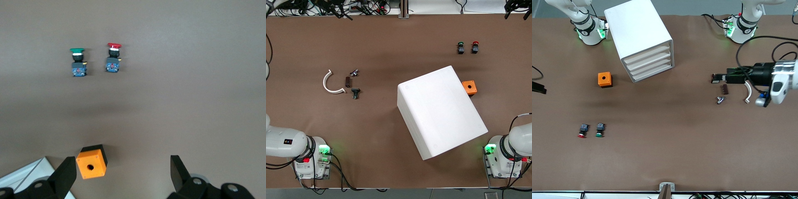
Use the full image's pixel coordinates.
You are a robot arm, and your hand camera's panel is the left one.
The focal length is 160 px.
[request] Advance the TCP 700 millimeters along its approach direction: would it remain short of the red button @ (113, 58)?
[A] No [B] Yes
[reply] [A] No
[request] lateral/vertical alignment correction for the red button @ (113, 58)
[A] 42 millimeters right, then 142 millimeters up [B] 42 millimeters right, then 142 millimeters down [C] 42 millimeters left, then 142 millimeters up [D] 42 millimeters left, then 142 millimeters down
[reply] [C] 42 millimeters left, then 142 millimeters up
